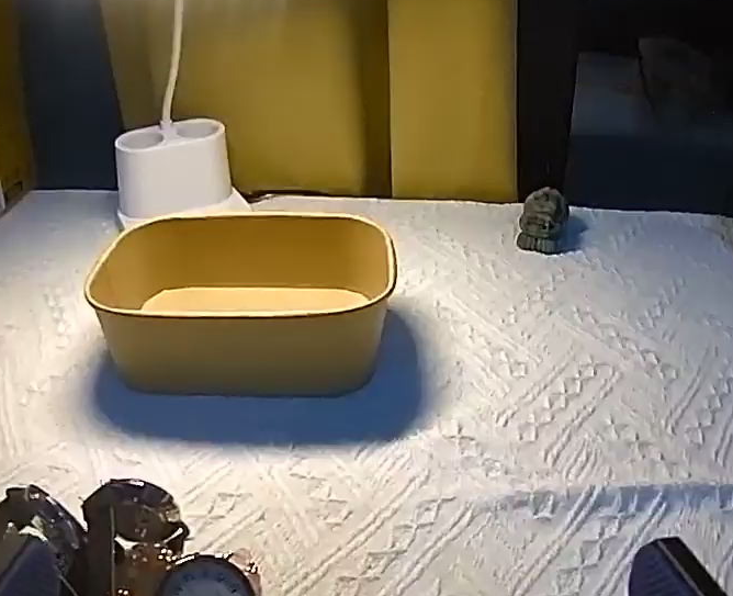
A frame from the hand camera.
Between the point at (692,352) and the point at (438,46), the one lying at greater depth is the point at (438,46).
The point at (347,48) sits 0.530 m from the camera.
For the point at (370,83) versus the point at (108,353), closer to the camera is the point at (108,353).
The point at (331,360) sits 0.338 m from the camera.
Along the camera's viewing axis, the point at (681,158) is 0.566 m out.
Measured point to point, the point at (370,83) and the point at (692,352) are 0.338 m apart.
